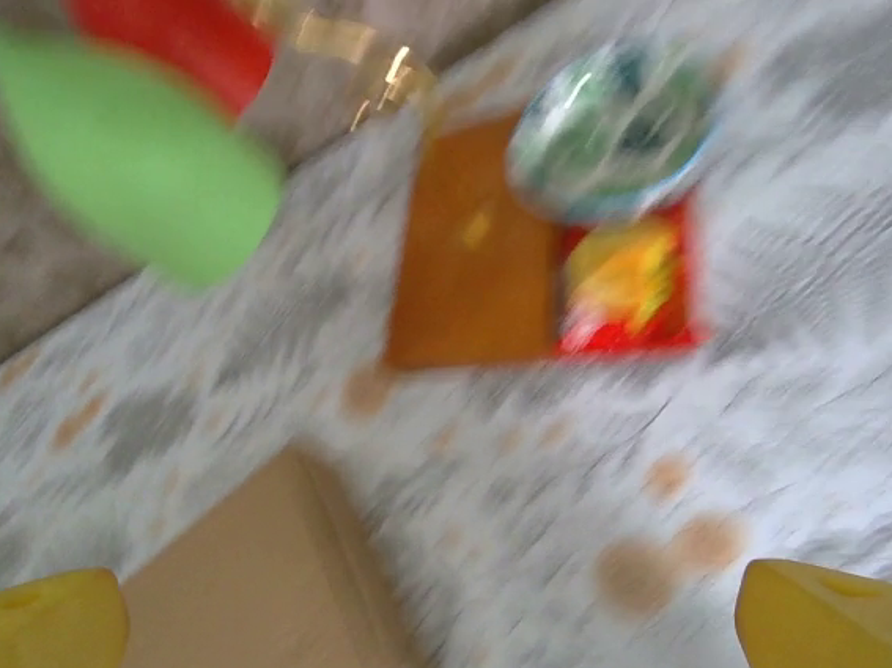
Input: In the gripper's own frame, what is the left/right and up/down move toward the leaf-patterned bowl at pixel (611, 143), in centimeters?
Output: 12.7 to the right, 3.2 up
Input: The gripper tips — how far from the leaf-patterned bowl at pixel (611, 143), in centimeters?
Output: 38.7
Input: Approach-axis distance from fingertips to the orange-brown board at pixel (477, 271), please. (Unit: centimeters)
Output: 33.5
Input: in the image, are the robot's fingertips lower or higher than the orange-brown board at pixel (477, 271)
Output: lower
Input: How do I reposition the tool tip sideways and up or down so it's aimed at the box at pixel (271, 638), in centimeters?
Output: 8.5 to the left, 21.1 down
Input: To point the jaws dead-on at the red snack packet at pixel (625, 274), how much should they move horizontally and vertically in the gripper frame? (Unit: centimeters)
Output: 11.8 to the right, 3.2 down
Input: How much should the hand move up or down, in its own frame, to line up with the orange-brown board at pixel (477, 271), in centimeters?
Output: 4.8 down
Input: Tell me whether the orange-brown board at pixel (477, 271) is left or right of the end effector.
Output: right
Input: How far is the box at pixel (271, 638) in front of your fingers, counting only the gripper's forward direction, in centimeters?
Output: 17.5
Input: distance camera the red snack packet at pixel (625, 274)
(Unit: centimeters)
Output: 35.9
